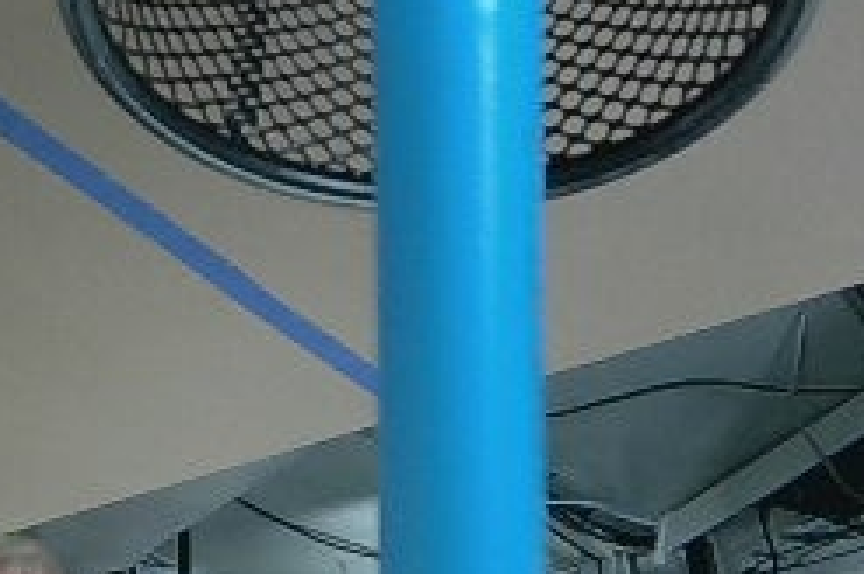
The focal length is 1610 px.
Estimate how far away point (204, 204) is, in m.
0.407
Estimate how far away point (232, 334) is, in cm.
46.6
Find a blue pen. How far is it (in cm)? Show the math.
Location: (466, 456)
Edge pixels: (382, 511), (543, 510)
Span in pixels = sqrt((543 - 382)^2 + (511 - 510)^2) = 161 px
Actual span ≈ 1.2 cm
Depth = focal length * actual span / span in pixels = 1610 * 1.2 / 161 = 12.0 cm
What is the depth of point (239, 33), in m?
0.229
